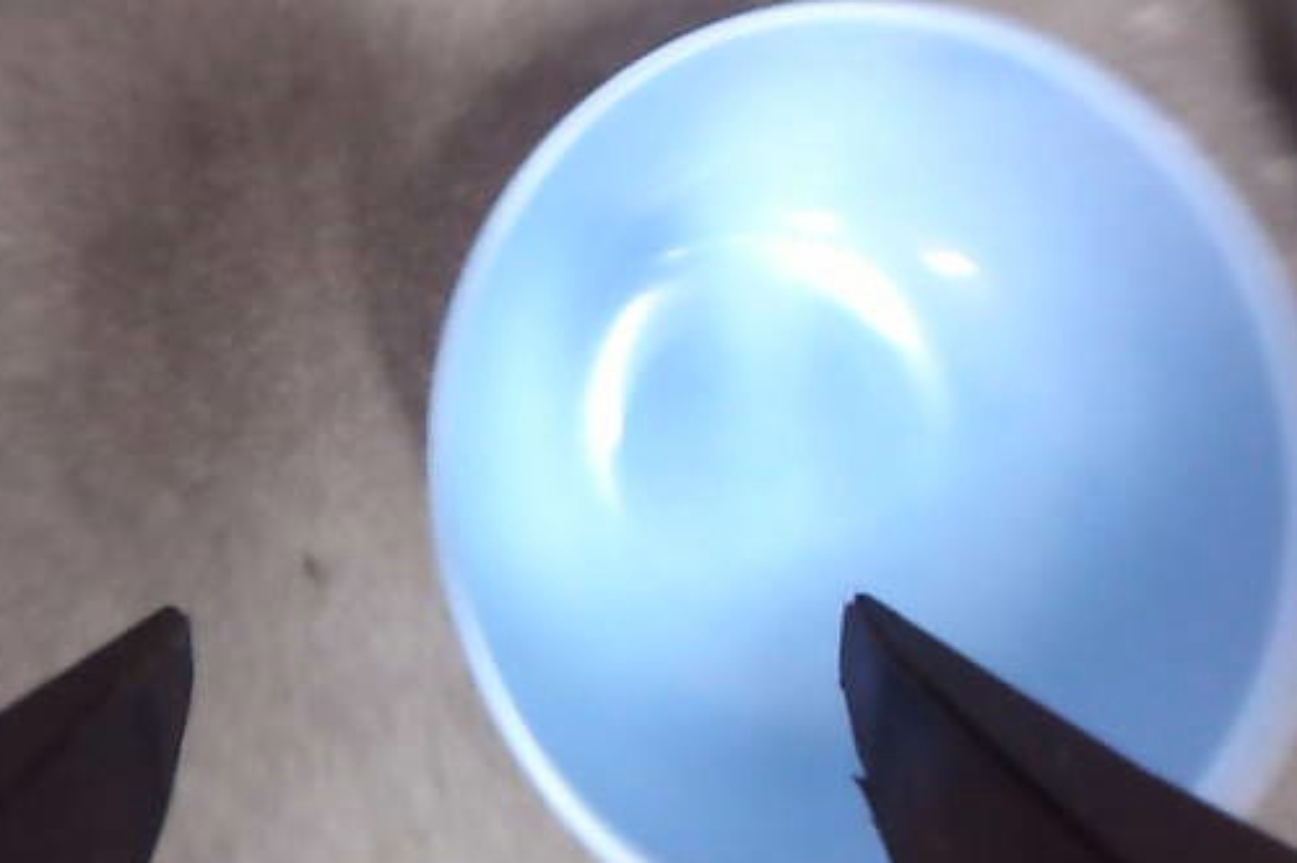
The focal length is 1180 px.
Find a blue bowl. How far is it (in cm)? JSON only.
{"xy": [861, 297], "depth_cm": 21.9}
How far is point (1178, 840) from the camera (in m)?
0.077
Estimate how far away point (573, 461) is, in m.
0.209
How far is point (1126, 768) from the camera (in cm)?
8.6
